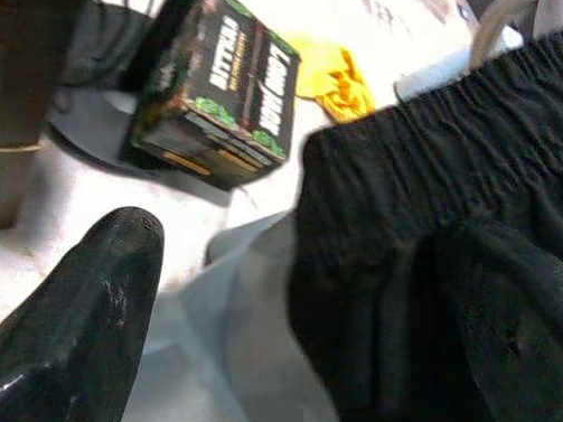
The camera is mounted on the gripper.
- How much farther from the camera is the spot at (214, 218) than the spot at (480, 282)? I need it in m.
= 0.707
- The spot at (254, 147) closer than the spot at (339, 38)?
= yes
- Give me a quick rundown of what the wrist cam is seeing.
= Two dark gripper fingers reach in from the lower left and right, with black gathered fabric on the right and pale, whitish material beneath it. Behind them is a light surface holding a dark printed box, a crumpled yellow item and some other blurry objects.
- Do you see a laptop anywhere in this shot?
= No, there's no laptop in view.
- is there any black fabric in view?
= Yes, there is.
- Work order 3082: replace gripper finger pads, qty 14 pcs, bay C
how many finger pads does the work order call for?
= 14 pcs
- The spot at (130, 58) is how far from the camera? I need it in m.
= 0.692
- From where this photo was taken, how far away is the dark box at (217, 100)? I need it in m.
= 0.649
